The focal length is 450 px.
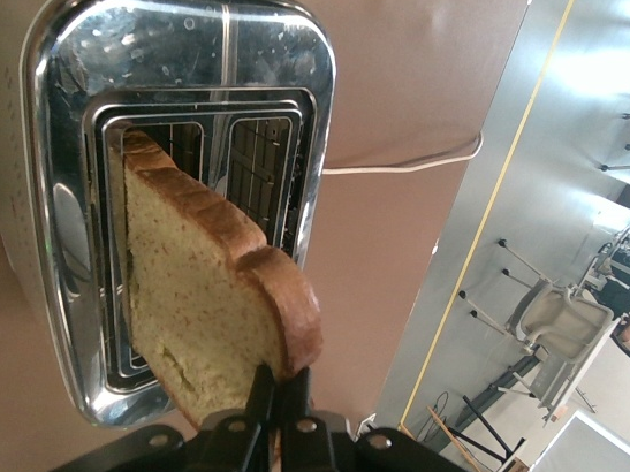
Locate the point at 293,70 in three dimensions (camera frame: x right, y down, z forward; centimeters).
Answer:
(-1.1, -8.3, 22.2)

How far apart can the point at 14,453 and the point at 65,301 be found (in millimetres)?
358

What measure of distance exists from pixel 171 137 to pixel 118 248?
2.37 inches

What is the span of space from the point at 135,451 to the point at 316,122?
0.189 m

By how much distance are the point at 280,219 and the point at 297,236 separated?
19 mm

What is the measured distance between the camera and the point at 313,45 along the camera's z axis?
22.4 cm

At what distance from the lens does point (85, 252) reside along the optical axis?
20.0 cm

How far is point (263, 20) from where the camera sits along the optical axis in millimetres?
199

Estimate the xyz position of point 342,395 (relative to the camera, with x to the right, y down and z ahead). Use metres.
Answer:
(0.056, 0.323, 0.905)

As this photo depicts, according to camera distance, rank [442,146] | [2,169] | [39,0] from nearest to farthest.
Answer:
1. [39,0]
2. [2,169]
3. [442,146]

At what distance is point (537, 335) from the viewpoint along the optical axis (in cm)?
321.5

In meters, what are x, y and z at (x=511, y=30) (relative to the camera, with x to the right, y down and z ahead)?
(0.298, -0.312, 0.666)

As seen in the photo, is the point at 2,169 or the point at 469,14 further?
the point at 469,14

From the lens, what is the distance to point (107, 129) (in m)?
0.179

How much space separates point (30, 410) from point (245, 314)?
1.346ft

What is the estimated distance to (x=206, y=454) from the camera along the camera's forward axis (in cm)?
10.6

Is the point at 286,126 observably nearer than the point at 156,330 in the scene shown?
No

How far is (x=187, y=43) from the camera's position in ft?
0.594

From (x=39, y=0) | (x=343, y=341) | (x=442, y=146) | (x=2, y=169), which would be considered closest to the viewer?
(x=39, y=0)

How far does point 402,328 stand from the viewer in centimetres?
94.1

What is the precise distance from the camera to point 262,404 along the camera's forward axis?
0.132 meters

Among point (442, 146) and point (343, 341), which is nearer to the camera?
point (442, 146)

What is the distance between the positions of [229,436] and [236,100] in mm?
150
